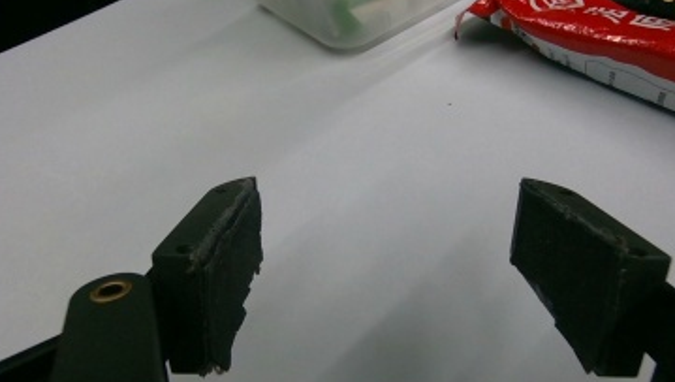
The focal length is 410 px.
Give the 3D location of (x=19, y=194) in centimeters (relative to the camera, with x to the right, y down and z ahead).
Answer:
(-16.0, 0.2, 20.9)

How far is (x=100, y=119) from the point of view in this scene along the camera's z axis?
9.51 inches

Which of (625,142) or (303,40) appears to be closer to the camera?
(625,142)

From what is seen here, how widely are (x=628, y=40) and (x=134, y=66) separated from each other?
28.5 cm

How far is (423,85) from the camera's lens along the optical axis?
21.0cm

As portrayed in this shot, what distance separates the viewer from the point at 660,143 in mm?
159

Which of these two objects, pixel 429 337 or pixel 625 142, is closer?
pixel 429 337

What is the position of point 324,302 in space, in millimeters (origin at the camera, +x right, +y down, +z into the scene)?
(-4, 38, 142)

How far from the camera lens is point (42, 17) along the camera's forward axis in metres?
1.228

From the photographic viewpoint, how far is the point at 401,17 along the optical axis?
0.240 meters

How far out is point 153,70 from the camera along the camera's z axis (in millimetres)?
271

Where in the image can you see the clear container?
(348, 19)

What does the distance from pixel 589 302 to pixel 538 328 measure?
0.185 feet

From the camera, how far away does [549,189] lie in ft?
0.296

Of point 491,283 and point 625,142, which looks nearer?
point 491,283

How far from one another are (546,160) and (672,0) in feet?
0.349

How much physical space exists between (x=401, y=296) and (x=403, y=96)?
0.109 metres

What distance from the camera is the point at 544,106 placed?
0.185 metres
